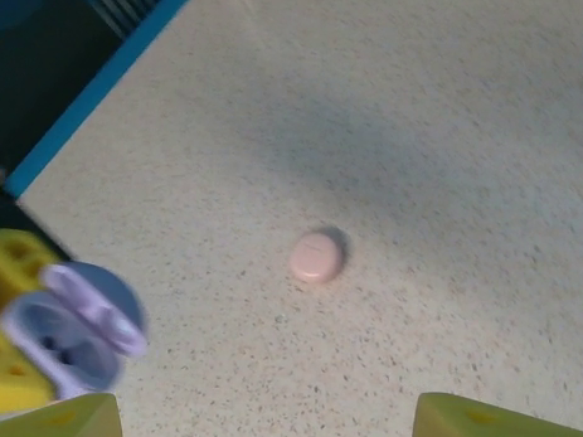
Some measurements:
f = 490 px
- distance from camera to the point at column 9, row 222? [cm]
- approx. 19.7 cm
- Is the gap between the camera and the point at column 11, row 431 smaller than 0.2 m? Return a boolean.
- true
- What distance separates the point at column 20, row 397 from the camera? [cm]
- approx. 17.0 cm
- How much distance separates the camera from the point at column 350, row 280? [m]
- approx. 0.440 m
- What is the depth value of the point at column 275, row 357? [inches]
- approx. 17.0 in
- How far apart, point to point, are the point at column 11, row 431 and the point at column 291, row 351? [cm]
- approx. 36.9 cm
